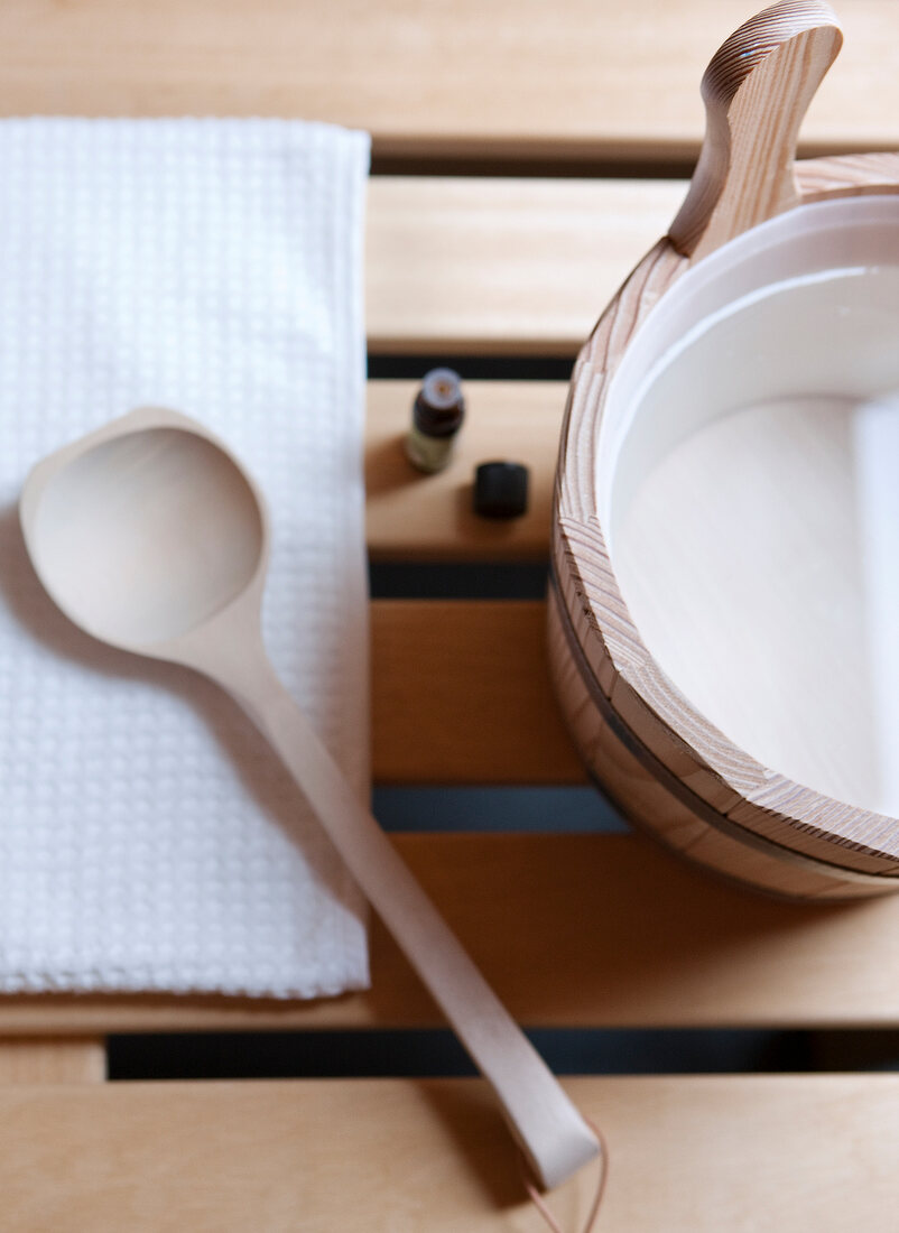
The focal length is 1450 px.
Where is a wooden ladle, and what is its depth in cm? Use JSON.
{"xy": [198, 612], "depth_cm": 58.9}
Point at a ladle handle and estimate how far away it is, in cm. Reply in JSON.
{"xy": [427, 941], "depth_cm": 56.2}
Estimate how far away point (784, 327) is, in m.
0.560
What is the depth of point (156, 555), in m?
0.596
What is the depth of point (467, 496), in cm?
62.6
